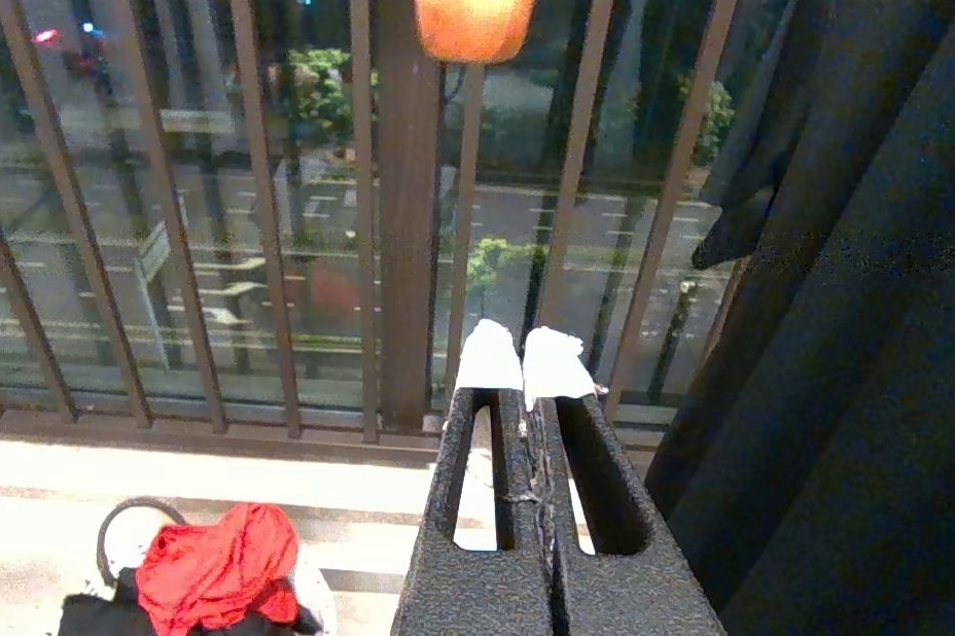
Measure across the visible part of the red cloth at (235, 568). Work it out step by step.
Real span ≈ 20.5 cm
Edge pixels: (138, 587), (295, 557)
Span in pixels = √((295 - 138)² + (587 - 557)²) = 160 px
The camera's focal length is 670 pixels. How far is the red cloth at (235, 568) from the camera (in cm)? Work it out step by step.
Distance = focal length · real span / span in pixels = 670 · 20.5 / 160 = 85.8 cm
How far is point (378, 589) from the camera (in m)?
1.240
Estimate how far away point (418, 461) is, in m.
1.150
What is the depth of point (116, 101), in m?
0.825
